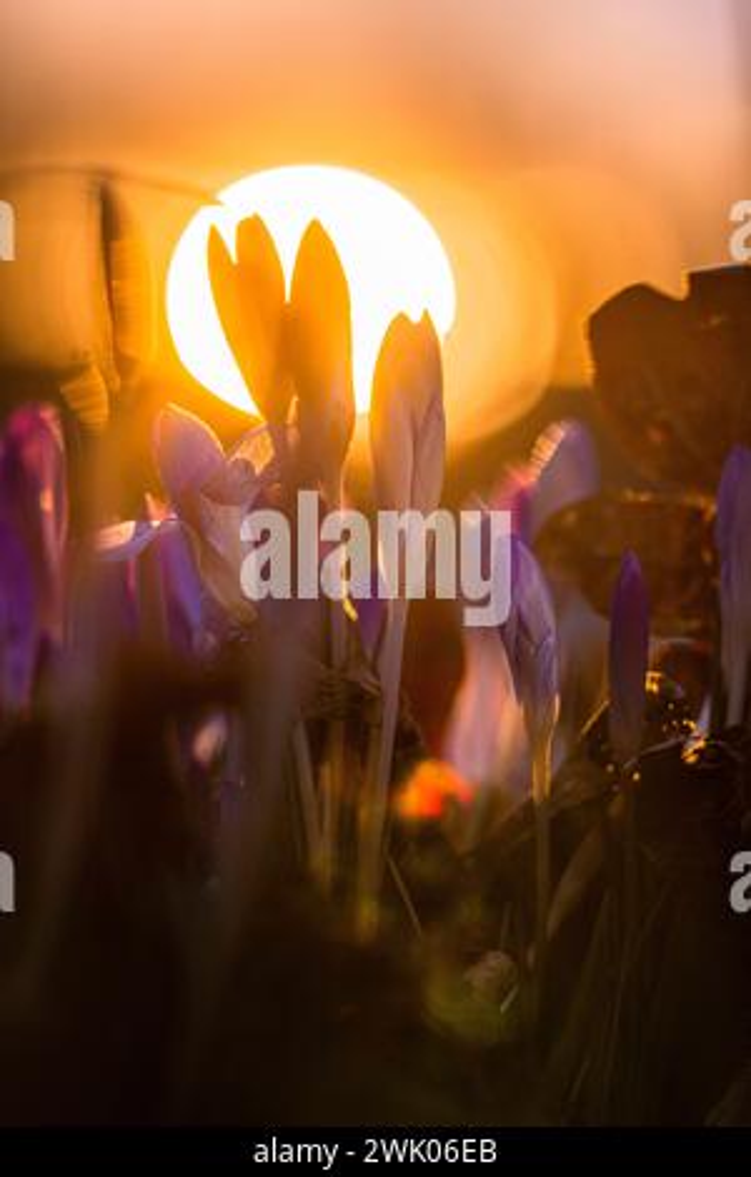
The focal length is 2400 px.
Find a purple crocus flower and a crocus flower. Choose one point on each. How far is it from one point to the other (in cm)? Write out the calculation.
Purple crocus flower: pixel (531, 642), depth ≈ 41.9 cm
Crocus flower: pixel (401, 492), depth ≈ 40.7 cm
Offset across the image ≈ 3.4 cm
Depth offset = 41.9 − 40.7 = 1.2 cm
Total distance = √(offset across the image² + depth offset²) = √(3.4² + 1.2²) = 3.6 cm
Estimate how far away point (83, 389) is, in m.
0.394
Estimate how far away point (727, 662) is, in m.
0.437
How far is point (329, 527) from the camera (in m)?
0.390
